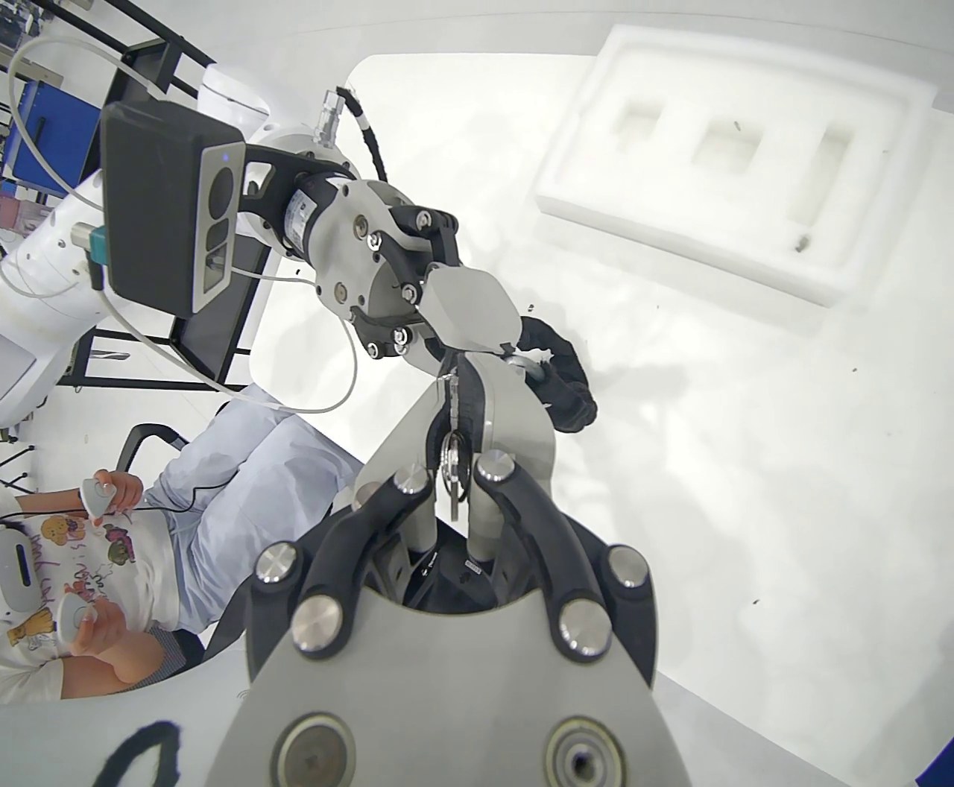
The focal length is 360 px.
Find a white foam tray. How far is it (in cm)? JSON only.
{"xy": [763, 162], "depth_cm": 29.9}
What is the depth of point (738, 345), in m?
0.326
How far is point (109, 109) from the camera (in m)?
0.092
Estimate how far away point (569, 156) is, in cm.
37.5
